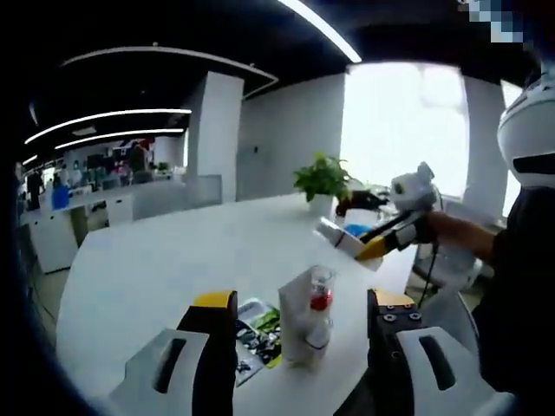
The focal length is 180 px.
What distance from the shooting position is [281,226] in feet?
2.826

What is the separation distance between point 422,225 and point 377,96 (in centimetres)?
240.6

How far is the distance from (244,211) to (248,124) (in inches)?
109.44

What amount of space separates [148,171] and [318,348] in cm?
396.4

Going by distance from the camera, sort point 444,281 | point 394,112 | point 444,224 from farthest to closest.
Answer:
point 394,112, point 444,281, point 444,224

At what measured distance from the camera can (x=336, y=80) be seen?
2.115 metres

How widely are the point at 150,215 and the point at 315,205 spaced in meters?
1.089

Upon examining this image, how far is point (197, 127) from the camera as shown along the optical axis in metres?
2.202

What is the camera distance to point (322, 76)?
87.11 inches

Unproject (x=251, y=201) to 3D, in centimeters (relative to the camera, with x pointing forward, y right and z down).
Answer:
(131.6, -32.4, -8.8)

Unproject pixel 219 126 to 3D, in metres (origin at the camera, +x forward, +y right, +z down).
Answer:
(2.380, -1.155, -1.319)

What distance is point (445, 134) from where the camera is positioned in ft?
4.817

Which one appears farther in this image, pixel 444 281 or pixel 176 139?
pixel 176 139

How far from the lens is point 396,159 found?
6.305ft

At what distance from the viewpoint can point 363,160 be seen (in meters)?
2.181

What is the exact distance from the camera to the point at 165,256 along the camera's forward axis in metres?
0.494

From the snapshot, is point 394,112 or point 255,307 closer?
point 255,307

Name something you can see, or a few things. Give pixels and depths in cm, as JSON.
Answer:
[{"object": "table", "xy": [156, 269], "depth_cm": 41.5}]
